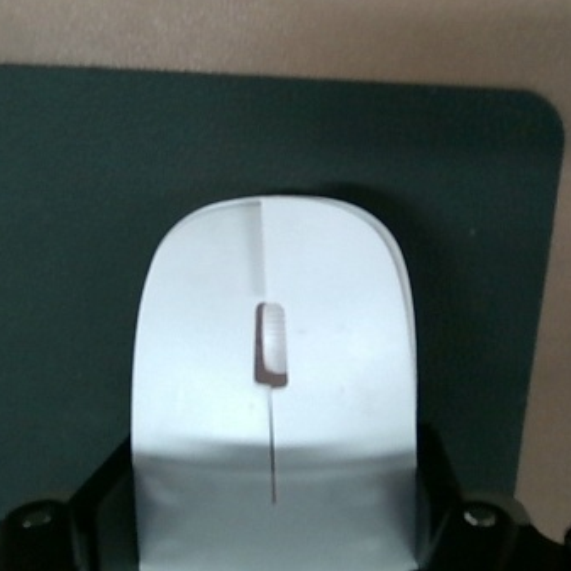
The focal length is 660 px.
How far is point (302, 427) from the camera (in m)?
0.133
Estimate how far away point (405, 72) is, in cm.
14.7
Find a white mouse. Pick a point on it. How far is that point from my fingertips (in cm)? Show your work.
Where the fingertips would meet: at (284, 475), depth ≈ 16.4 cm
White mouse: at (277, 382), depth ≈ 13.3 cm
Ahead = object depth − fingertip depth = 13.3 − 16.4 = -3.1 cm
Right of the fingertips ≈ 0.1 cm
Down from the fingertips ≈ -3.1 cm
Distance = √(ahead² + right² + down²) = √((-3.1)² + 0.1² + (-3.1)²) = 4.4 cm
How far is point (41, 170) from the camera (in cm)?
16.0
